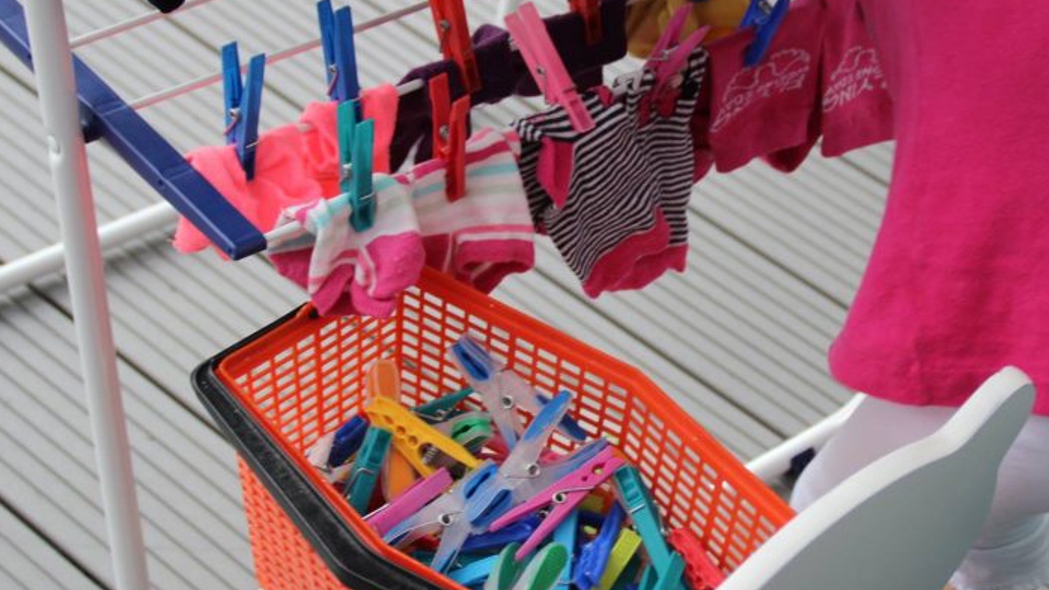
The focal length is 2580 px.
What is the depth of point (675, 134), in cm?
149.3
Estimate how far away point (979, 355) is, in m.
1.353
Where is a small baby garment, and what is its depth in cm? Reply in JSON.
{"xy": [665, 155], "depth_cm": 149.8}
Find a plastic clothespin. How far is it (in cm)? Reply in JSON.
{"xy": [560, 497], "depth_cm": 140.3}
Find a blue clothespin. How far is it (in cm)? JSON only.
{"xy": [241, 104], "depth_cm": 132.0}
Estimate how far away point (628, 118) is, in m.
1.448
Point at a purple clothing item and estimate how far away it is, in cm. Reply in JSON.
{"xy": [506, 72], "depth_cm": 141.5}
